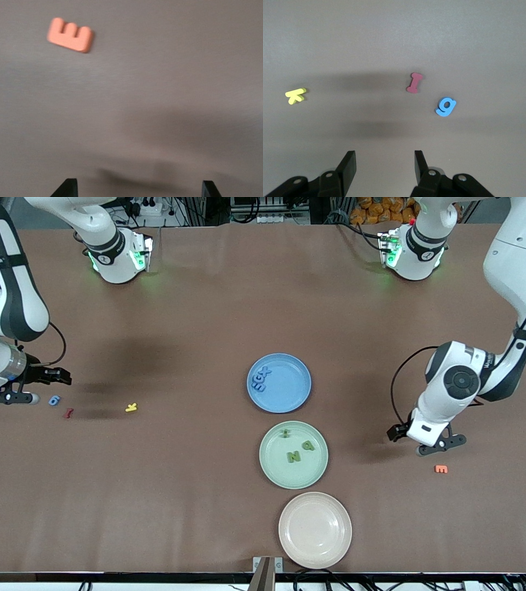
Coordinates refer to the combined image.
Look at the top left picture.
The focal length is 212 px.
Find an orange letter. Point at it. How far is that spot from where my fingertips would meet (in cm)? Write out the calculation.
Where the fingertips would meet: at (140, 190), depth ≈ 16.4 cm
Orange letter: at (69, 35), depth ≈ 16.9 cm
Ahead = object depth - fingertip depth = 16.9 - 16.4 = 0.5 cm
Right of the fingertips ≈ -5.7 cm
Down from the fingertips ≈ -12.2 cm
Distance = sqrt(ahead^2 + right^2 + down^2) = sqrt(0.5^2 + (-5.7)^2 + (-12.2)^2) = 13.5 cm
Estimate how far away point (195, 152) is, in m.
0.18
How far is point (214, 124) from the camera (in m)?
0.18
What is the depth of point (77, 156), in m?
0.18
